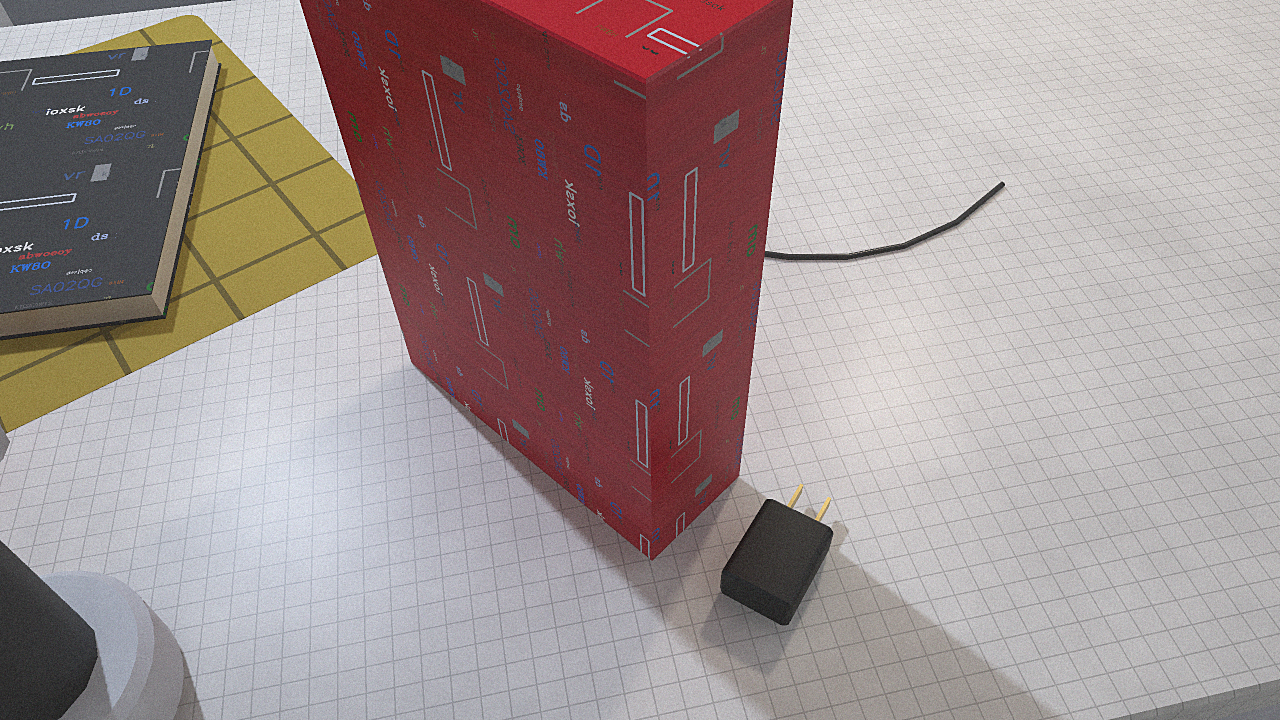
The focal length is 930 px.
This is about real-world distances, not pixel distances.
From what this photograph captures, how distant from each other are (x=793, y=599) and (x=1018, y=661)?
89 millimetres

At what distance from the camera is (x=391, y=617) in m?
0.371

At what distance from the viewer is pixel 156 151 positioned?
54.5 centimetres

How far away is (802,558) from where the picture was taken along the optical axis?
1.195 feet

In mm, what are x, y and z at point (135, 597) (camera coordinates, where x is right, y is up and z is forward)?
(-186, -88, 343)

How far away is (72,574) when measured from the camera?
0.347 m

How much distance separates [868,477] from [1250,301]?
23.7 centimetres

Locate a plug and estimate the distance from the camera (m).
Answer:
(777, 559), 0.364 m

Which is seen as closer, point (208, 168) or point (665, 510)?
point (665, 510)

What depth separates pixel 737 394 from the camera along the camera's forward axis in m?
0.359

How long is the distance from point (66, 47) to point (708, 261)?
23.58 inches

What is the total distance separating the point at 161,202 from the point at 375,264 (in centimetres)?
12.6

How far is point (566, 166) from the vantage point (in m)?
0.259

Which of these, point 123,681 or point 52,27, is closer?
point 123,681

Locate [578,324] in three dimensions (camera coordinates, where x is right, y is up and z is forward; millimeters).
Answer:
(-20, 12, 309)

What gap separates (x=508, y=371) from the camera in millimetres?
376

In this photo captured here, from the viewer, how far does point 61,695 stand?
1.013 feet
